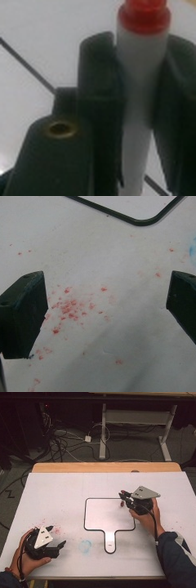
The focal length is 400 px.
[INFO] distance the point at (102, 189) to the marker near (135, 104): 2.2 cm
[INFO] the marker near (135, 104) farther than the point at (84, 121) by: 2.0 cm
[INFO] farthest of the point at (102, 189) and the point at (23, 21): the point at (23, 21)
[INFO] d(the point at (15, 178), the point at (52, 13)): 23.6 cm
[INFO] distance from camera to the point at (28, 158): 6.5 cm
[INFO] the point at (52, 13) camera distance: 28.4 cm
[INFO] depth reading for the point at (15, 178): 6.1 cm
[INFO] camera depth of the point at (193, 91): 7.7 cm
